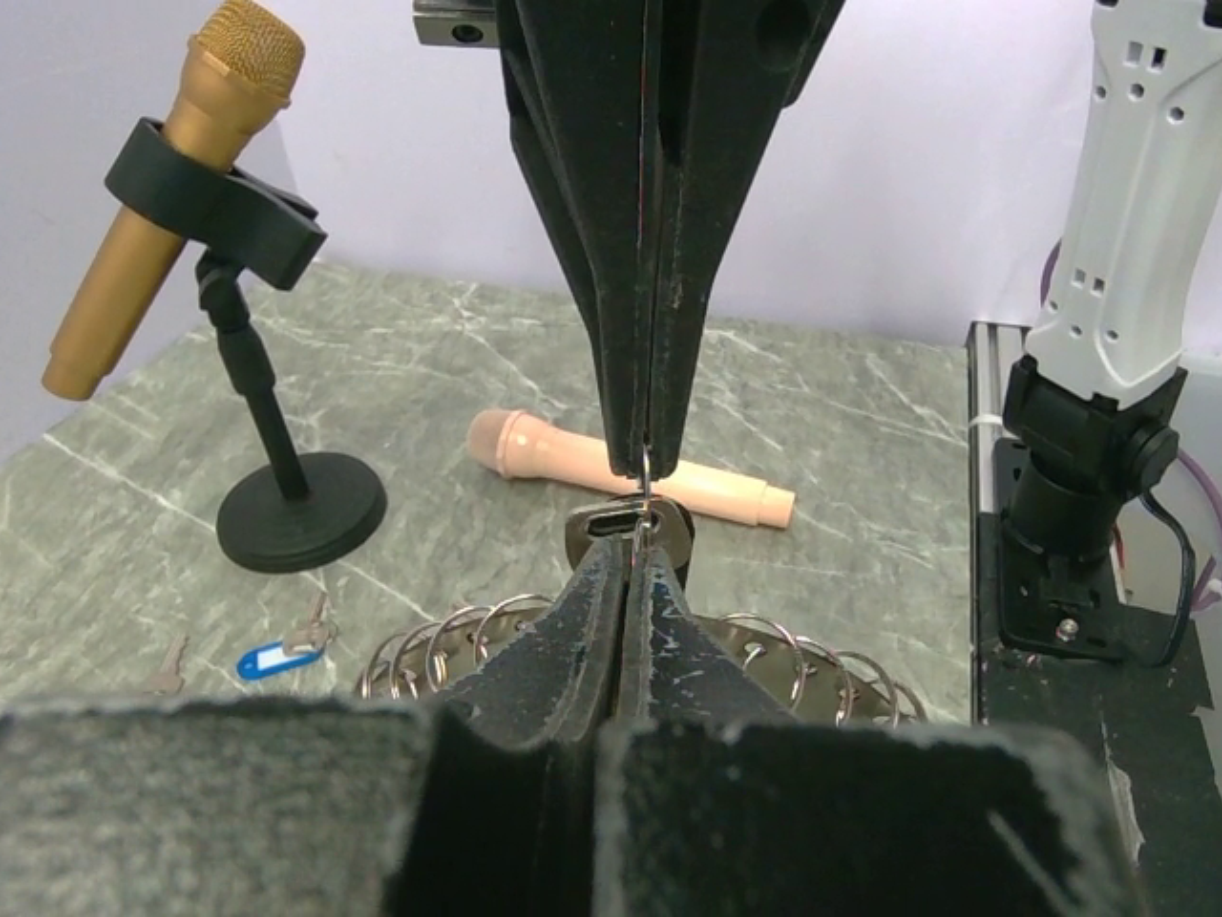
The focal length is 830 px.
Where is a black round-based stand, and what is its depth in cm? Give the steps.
Position in the image: (285, 535)
Edge pixels: (218, 537), (383, 490)
Apparent size = √((383 − 218)² + (537 − 490)²) = 172 px
Physical size ≈ 10.9 cm
Distance from the camera = focal length × physical size / apparent size = 830 × 10.9 / 172 = 52.6 cm
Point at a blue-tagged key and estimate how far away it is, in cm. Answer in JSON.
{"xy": [262, 663], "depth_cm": 47.4}
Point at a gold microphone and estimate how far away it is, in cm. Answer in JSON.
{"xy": [245, 48], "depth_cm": 39.5}
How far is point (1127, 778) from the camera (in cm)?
41.3
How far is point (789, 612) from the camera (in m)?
0.508
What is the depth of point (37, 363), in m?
0.637
